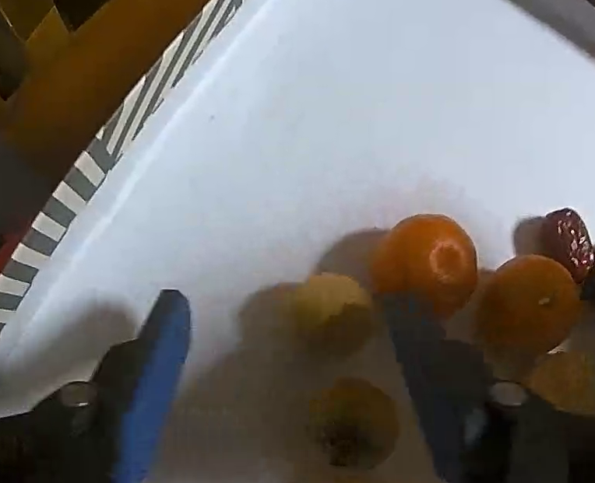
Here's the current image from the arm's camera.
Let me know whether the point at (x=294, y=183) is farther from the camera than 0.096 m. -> yep
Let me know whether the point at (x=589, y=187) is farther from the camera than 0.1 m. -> yep
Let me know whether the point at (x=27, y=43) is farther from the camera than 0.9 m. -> nope
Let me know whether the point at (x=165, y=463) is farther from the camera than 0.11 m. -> yep
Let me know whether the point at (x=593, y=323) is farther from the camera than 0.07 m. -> yep
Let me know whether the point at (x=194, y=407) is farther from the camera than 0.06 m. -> yep
